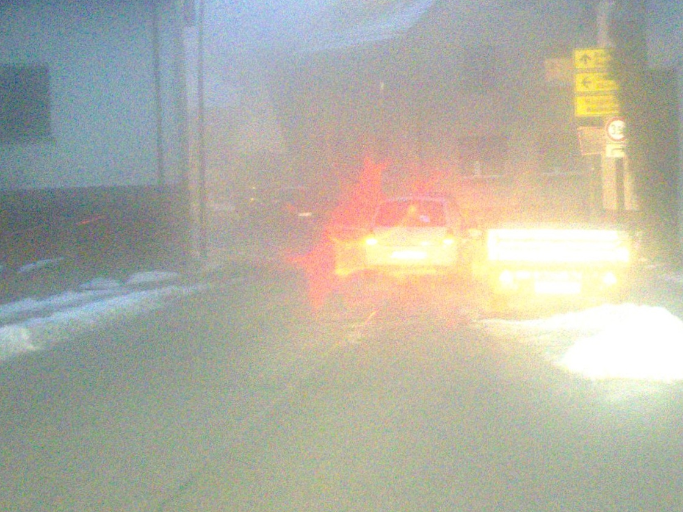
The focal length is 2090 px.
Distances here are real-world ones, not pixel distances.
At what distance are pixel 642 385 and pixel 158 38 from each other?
65.3 feet

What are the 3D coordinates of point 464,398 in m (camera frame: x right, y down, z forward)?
(0.89, 1.03, 15.21)

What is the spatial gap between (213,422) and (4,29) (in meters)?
22.4

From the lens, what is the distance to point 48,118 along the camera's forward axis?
35.2m

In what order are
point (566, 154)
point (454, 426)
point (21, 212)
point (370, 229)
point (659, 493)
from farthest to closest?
point (566, 154) → point (370, 229) → point (21, 212) → point (454, 426) → point (659, 493)

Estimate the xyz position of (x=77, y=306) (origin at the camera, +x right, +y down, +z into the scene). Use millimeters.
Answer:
(-3183, 609, 25388)

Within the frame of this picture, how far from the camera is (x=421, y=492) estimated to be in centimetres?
1050

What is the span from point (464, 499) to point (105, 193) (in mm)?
25345

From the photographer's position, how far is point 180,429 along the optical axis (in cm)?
1337

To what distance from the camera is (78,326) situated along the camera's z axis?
2123cm

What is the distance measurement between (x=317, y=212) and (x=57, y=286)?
48128 millimetres

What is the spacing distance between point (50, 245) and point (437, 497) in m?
17.5

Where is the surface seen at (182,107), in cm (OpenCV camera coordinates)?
(-267, -248, 3520)

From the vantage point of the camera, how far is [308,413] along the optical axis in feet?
46.5

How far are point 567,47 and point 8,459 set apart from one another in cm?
3683

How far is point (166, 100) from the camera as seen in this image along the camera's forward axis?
35170 mm

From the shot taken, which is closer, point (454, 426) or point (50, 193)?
point (454, 426)

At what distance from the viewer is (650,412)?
560 inches

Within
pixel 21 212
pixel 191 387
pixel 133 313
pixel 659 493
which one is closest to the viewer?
pixel 659 493

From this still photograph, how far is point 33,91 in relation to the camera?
1385 inches

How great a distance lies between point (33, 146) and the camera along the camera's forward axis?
35.1m

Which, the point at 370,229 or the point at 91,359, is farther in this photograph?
the point at 370,229

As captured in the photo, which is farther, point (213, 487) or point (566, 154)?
point (566, 154)
